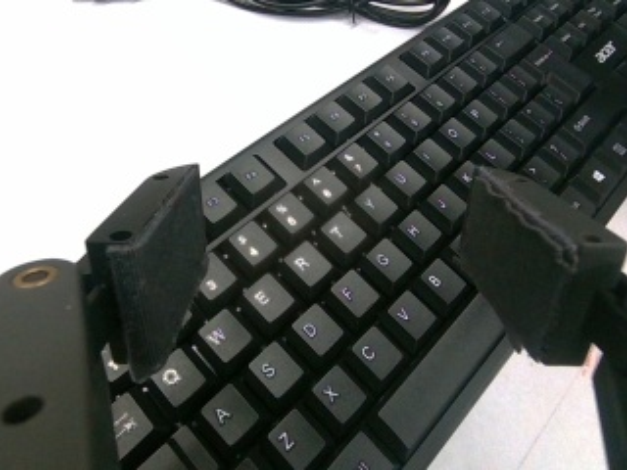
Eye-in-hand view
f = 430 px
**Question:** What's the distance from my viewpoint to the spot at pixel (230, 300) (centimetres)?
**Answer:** 14.5 centimetres

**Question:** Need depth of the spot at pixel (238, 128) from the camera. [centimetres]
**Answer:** 20.2 centimetres

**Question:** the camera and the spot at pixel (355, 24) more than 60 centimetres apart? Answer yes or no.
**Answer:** no

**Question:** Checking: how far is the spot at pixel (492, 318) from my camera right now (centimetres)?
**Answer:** 15.5 centimetres

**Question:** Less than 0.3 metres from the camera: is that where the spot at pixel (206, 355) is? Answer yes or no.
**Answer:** yes

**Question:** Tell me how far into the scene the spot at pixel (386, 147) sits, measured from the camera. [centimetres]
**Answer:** 17.9 centimetres

